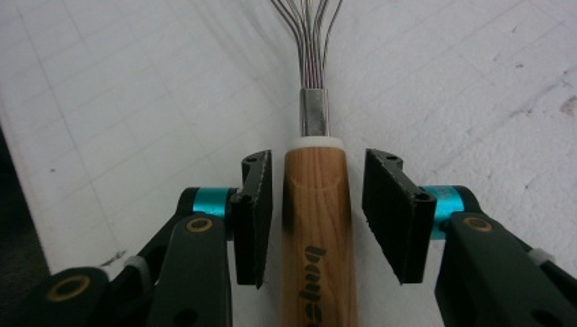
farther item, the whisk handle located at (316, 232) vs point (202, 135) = Point (202, 135).
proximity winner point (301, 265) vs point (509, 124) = Point (301, 265).
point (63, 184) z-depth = 12.4 cm.
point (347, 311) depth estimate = 7.3 cm.
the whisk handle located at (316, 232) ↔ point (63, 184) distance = 11.3 cm.
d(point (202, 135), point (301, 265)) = 7.5 cm.
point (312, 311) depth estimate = 7.2 cm.
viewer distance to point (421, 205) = 6.5 cm.
